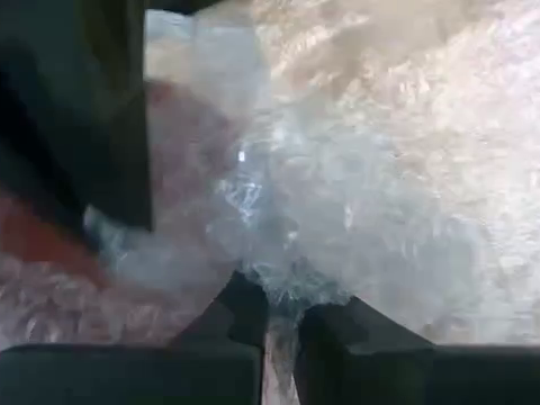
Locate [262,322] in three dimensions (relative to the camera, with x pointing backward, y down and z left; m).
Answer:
(-0.068, 0.022, 0.002)

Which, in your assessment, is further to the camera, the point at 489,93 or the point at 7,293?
the point at 489,93

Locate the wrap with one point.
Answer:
(348,203)

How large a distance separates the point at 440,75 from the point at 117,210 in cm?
16.3

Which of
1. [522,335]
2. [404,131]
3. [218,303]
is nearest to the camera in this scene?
[218,303]

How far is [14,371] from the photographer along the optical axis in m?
0.032

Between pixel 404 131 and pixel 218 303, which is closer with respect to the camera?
pixel 218 303

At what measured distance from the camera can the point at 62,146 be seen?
0.068m

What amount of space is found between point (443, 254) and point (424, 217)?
0.016 m

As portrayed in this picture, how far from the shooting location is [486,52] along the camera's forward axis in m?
0.180

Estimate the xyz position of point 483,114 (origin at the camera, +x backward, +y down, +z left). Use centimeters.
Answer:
(-16.9, -3.9, -9.3)

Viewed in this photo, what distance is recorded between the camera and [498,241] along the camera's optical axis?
0.147m

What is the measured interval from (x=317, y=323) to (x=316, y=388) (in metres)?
0.014

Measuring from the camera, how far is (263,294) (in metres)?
0.079

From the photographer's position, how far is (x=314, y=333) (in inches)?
2.80

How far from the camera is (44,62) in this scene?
0.186ft

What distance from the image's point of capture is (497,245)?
0.481 ft

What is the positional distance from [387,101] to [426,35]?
4.4cm
